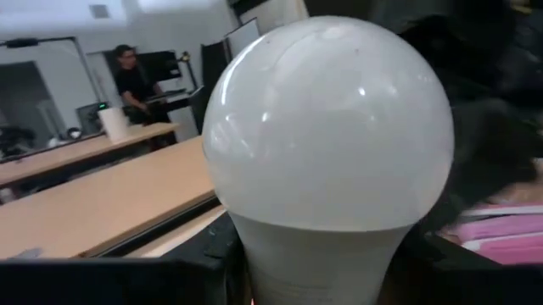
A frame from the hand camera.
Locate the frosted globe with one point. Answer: [327, 127]
